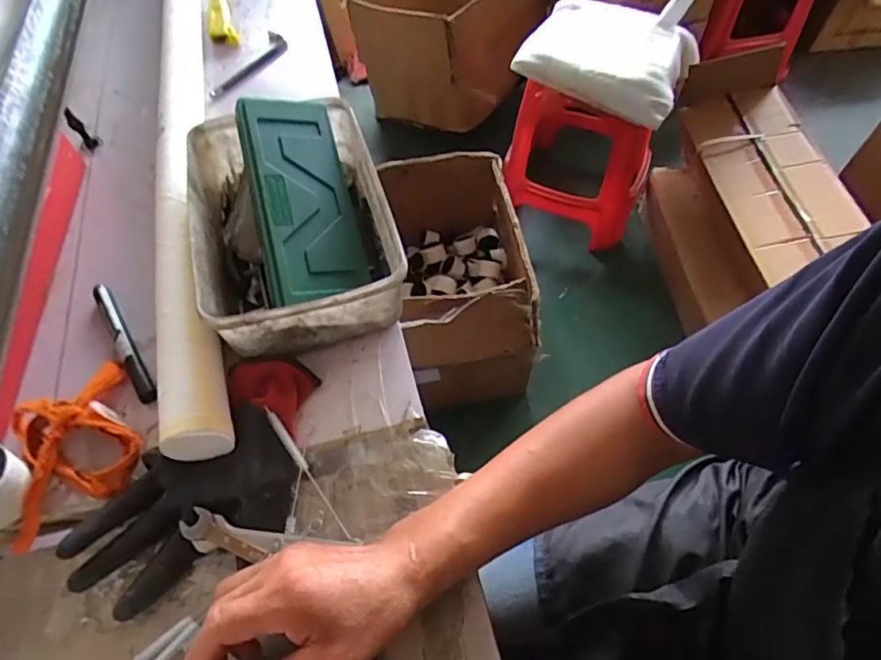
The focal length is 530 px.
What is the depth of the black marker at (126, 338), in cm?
47.6
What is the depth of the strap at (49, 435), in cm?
42.1
